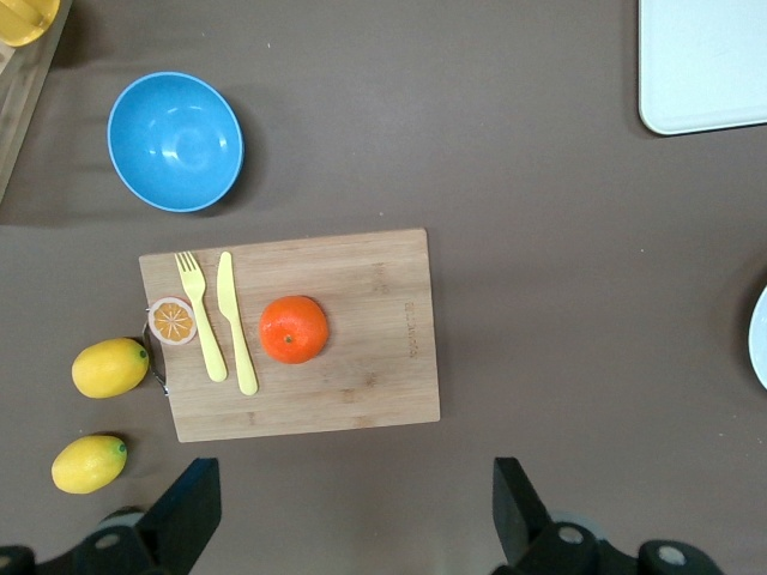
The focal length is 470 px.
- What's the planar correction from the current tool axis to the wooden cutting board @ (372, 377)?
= left 0.9 cm, down 7.5 cm
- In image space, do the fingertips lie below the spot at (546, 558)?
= no
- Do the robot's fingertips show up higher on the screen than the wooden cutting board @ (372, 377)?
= no
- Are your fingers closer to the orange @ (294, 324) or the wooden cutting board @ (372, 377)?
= orange
